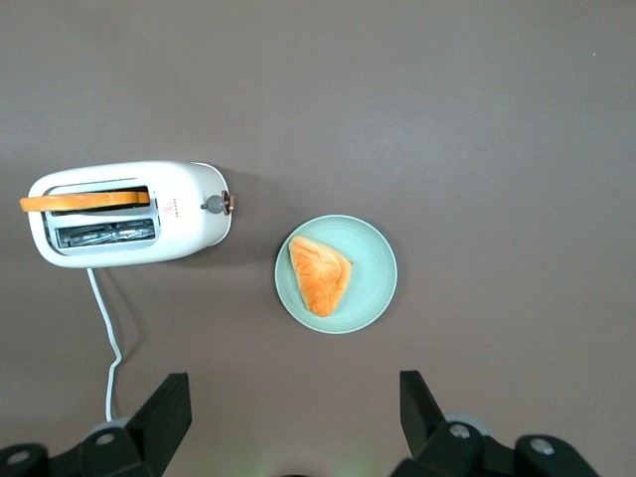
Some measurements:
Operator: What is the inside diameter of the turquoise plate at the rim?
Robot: 0.185 metres.
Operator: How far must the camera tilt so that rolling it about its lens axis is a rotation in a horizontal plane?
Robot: 8°.
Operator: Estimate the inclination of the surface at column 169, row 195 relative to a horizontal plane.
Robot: 5°.
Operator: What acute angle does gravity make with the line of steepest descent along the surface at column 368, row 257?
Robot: 86°.
